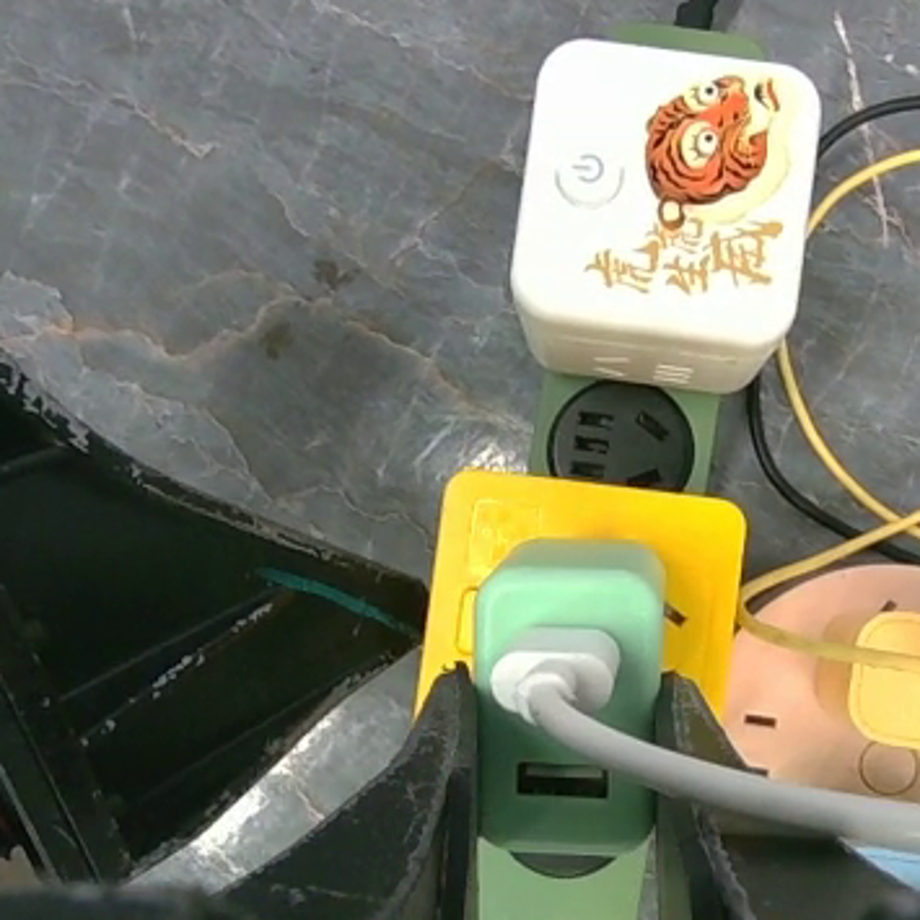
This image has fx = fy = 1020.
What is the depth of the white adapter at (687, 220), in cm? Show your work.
Real size ≈ 5.5 cm
Opposite edges: (523, 198), (805, 236)
Apparent size = √((805 - 523)² + (236 - 198)²) = 285 px
Distance from the camera = focal length · real size / apparent size = 1020 · 5.5 / 285 = 19.7 cm
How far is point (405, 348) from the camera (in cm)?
29.0
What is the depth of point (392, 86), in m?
0.293
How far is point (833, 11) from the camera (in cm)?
28.6
